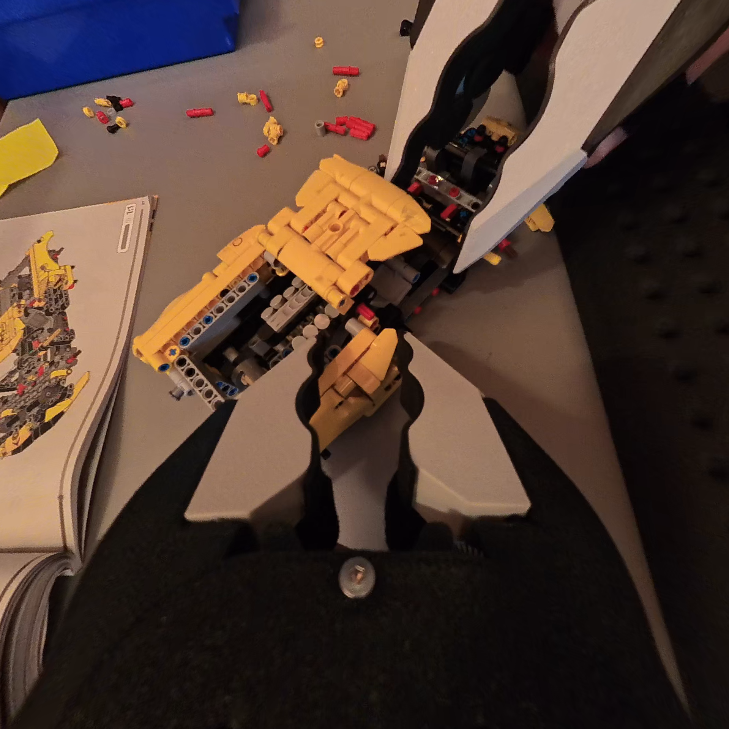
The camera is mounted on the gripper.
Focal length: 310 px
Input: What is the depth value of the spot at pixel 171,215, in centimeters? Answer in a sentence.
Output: The z-distance from the camera to the spot at pixel 171,215 is 24.7 centimetres.
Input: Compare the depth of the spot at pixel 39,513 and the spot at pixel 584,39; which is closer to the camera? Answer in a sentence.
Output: Out of the spot at pixel 39,513 and the spot at pixel 584,39, closest to the camera is the spot at pixel 584,39.
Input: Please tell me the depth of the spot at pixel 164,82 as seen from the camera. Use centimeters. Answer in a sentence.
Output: Seen from the camera, the spot at pixel 164,82 lies at a depth of 29.9 centimetres.
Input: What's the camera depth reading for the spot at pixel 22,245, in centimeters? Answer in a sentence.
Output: The camera is separated from the spot at pixel 22,245 by 25.7 centimetres.
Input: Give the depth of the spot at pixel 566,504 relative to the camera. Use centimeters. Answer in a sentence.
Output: In this image, the depth of the spot at pixel 566,504 is roughly 6.5 centimetres.
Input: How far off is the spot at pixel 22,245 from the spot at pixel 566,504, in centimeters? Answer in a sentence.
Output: The estimated distance from the spot at pixel 22,245 to the spot at pixel 566,504 is 40.2 centimetres.
